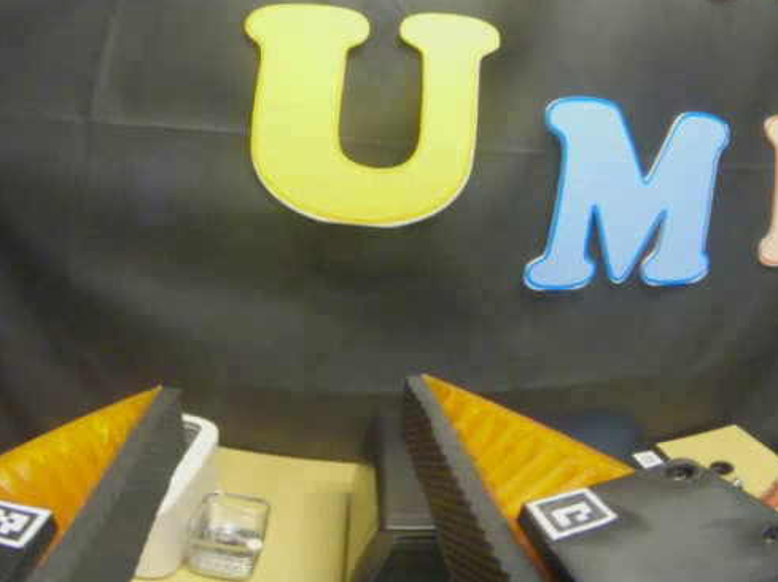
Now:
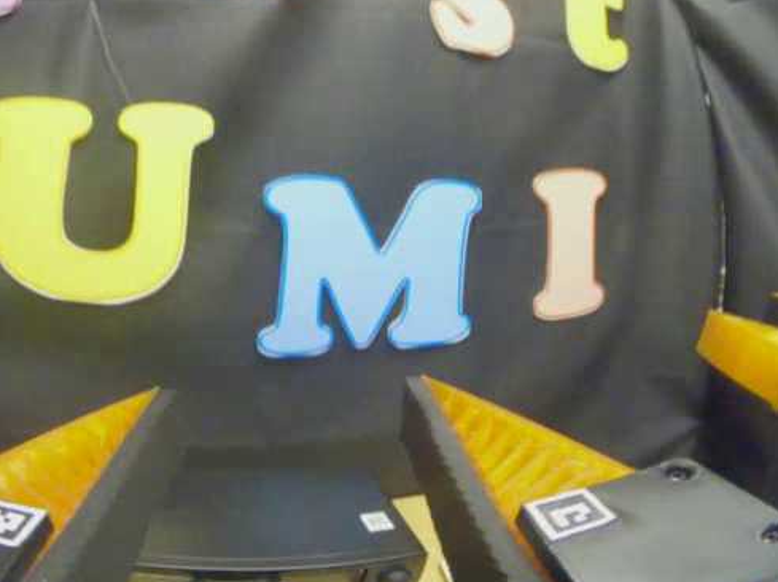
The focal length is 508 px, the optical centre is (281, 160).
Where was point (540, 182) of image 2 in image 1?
[770, 125]
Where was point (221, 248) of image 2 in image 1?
[497, 171]
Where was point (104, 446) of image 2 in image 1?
on the gripper
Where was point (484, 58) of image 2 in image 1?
out of view
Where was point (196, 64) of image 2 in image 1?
out of view
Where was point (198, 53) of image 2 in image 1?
out of view
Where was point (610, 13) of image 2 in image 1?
out of view
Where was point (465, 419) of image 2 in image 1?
on the gripper
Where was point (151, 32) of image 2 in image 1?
out of view
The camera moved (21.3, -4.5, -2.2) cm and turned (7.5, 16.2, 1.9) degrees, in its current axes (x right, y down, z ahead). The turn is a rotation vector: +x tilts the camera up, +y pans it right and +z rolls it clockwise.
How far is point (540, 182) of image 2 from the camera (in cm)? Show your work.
In image 1: (770, 125)
Lens distortion: too large to triangulate
Depth by eye ≈ 85.1 cm
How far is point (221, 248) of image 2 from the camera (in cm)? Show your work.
In image 1: (497, 171)
Lens distortion: too large to triangulate
Depth by eye ≈ 74.9 cm
